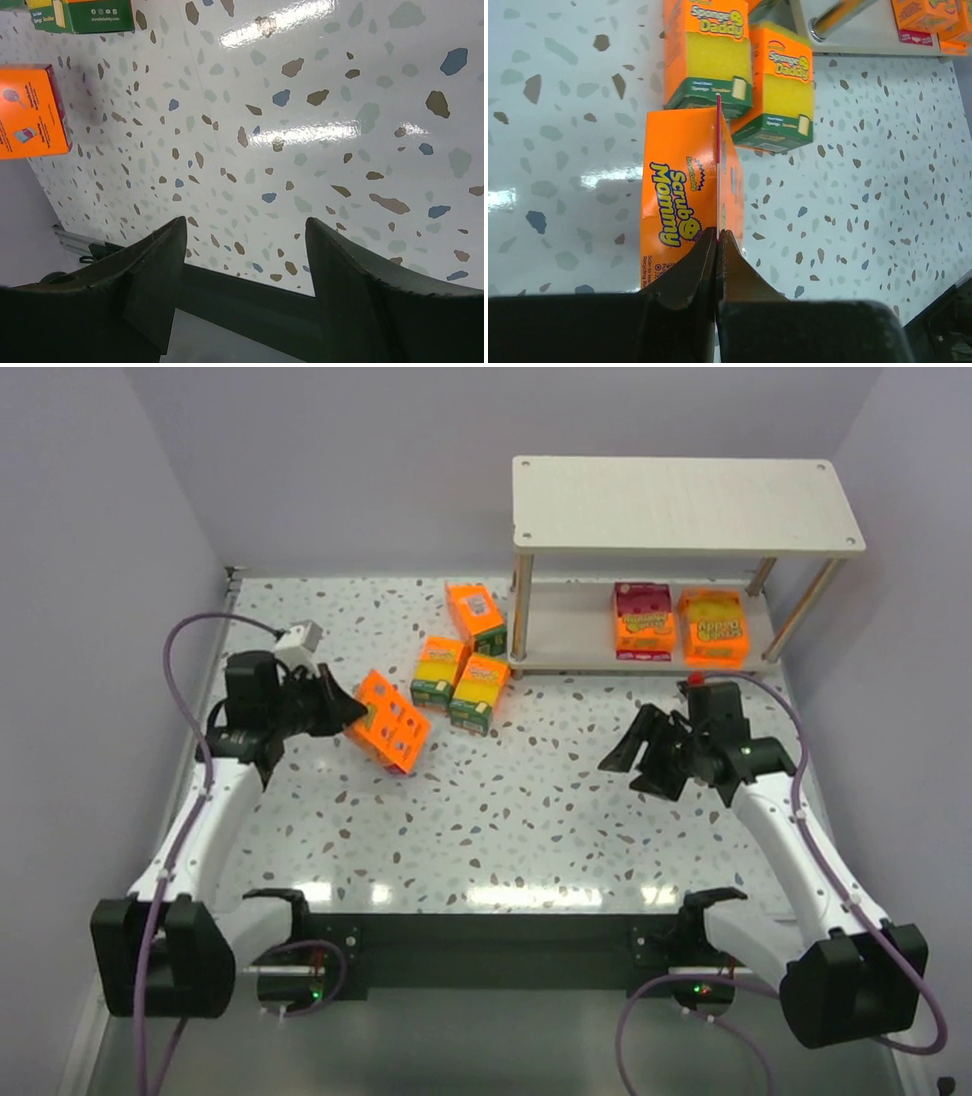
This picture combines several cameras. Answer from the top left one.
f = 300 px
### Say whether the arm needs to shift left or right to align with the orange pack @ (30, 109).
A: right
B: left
B: left

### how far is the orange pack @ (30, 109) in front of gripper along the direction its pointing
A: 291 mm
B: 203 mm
B: 203 mm

